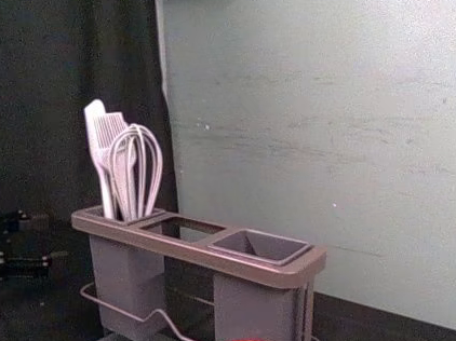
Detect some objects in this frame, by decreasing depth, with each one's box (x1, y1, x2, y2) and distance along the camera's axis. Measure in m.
gray utensil holder: [90, 236, 166, 341], 0.383 m
gray utensil holder: [210, 229, 311, 265], 0.334 m

